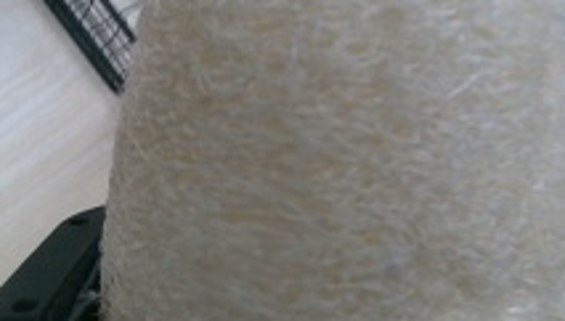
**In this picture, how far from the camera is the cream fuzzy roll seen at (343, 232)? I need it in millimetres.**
approx. 60 millimetres

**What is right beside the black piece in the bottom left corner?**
the fuzzy beige object

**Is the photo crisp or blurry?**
It is rather soft and blurry overall.

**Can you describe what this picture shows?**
A fuzzy, beige-grey fibrous surface fills most of the view, very close to the camera. At the left there is a pale, wood-like surface, with a dark-framed mesh or grid item at the top and a black piece, probably part of the gripper, at the bottom.

